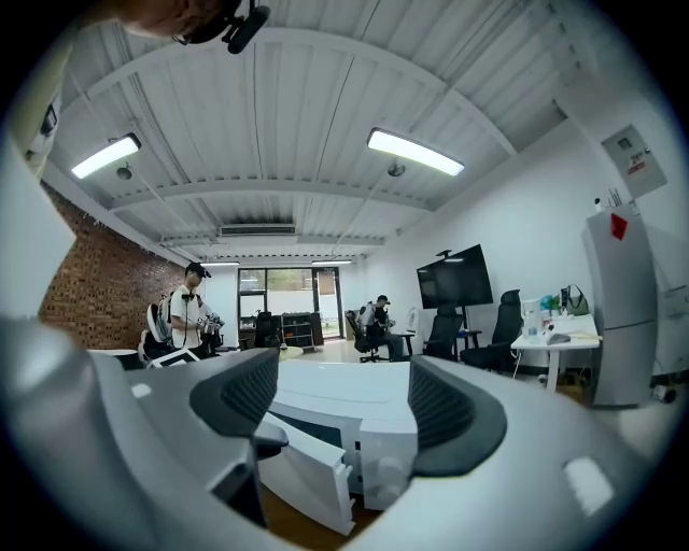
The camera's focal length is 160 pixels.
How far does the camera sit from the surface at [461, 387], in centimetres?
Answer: Looks like 4.5 cm.
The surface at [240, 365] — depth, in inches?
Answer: I'd say 2.4 in.
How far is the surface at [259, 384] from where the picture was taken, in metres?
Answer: I'd estimate 0.065 m.
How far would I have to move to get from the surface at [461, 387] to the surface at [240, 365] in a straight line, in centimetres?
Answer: Straight line: 9.4 cm.
